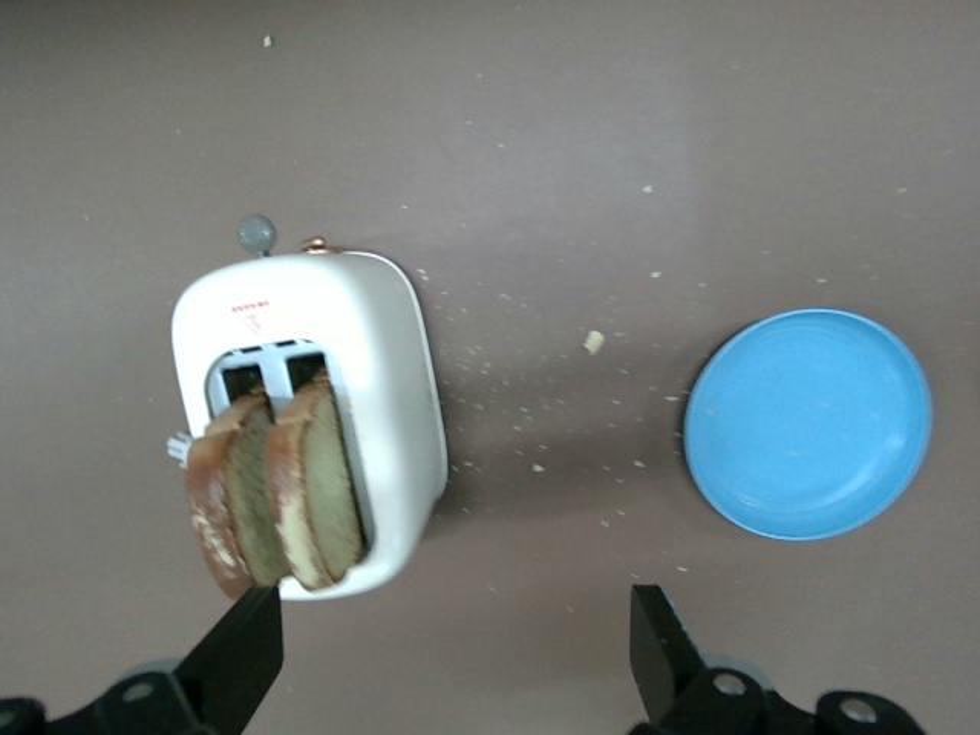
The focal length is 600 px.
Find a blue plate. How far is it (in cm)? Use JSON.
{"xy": [807, 424], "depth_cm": 50.7}
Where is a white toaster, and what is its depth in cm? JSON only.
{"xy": [391, 352], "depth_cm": 38.3}
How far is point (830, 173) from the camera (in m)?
0.48
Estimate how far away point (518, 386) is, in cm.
51.8
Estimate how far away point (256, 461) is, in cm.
34.1
